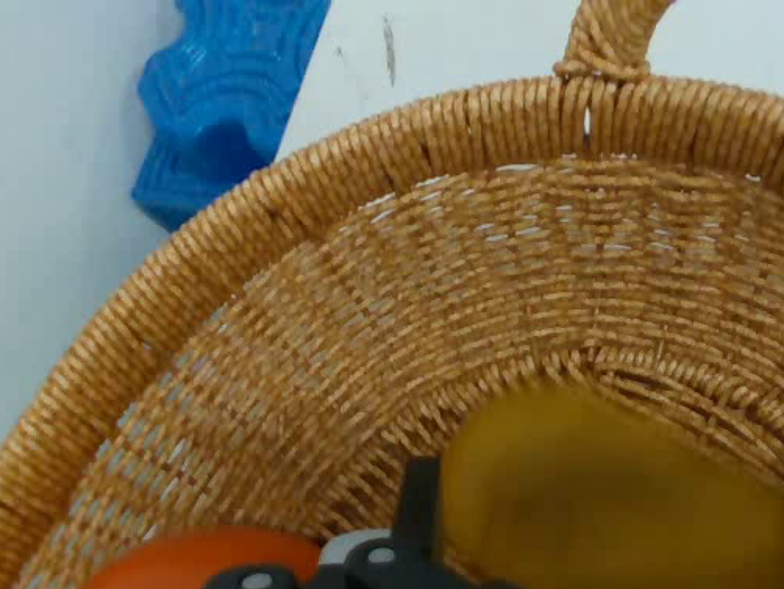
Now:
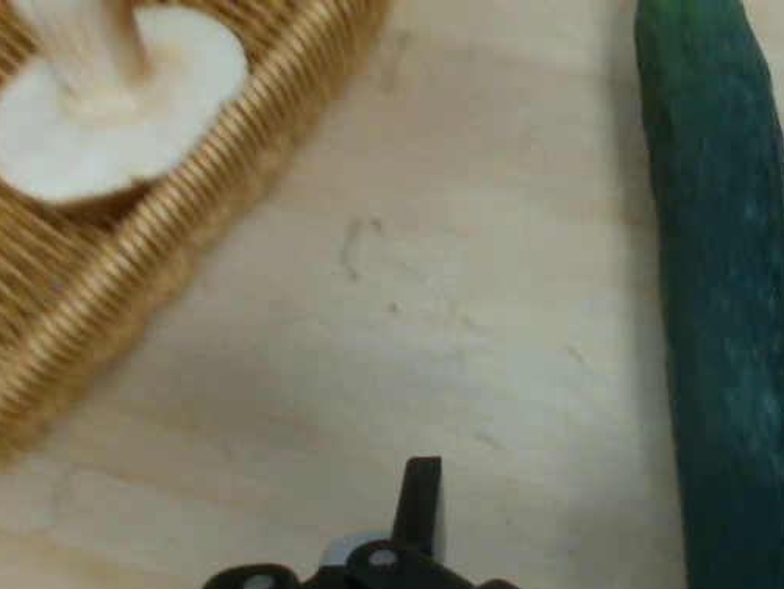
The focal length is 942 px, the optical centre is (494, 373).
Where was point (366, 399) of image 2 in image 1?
out of view
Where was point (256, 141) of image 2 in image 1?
out of view
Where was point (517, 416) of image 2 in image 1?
out of view
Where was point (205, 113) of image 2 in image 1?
out of view
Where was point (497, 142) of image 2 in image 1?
out of view
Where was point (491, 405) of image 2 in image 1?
out of view
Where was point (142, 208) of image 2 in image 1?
out of view
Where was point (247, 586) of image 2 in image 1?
on the gripper
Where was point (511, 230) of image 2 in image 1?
out of view
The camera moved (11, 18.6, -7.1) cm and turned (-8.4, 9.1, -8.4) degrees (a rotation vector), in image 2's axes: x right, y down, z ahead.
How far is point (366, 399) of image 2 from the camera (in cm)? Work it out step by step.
Same point in image 1: out of view, so can't triangulate
Depth ≈ 29.3 cm
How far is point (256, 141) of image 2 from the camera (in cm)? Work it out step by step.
Same point in image 1: out of view, so can't triangulate
Depth ≈ 24.7 cm
